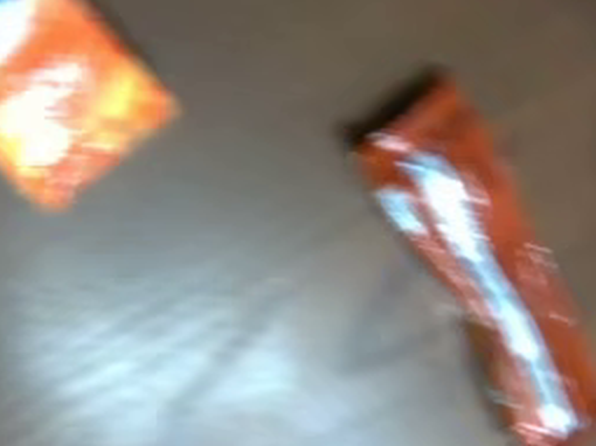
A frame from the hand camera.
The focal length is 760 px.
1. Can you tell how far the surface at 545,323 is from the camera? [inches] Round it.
13
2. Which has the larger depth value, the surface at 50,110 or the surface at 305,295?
surface at 305,295
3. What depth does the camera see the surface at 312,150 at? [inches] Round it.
12
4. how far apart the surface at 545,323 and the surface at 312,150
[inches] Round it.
5
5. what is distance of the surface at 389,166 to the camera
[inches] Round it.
12
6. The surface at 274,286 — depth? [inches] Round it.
12
